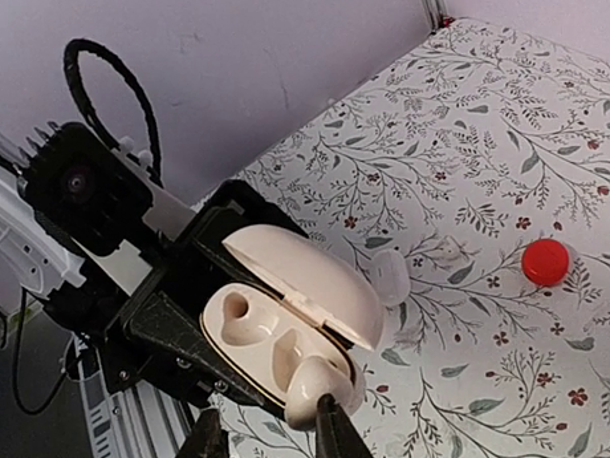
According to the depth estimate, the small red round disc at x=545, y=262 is 15.6 inches from the camera.
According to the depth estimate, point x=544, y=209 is 17.8 inches from the camera.
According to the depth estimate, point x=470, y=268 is 17.6 inches from the camera.
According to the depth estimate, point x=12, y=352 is 25.3 inches from the camera.
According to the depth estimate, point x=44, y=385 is 22.2 inches from the camera.
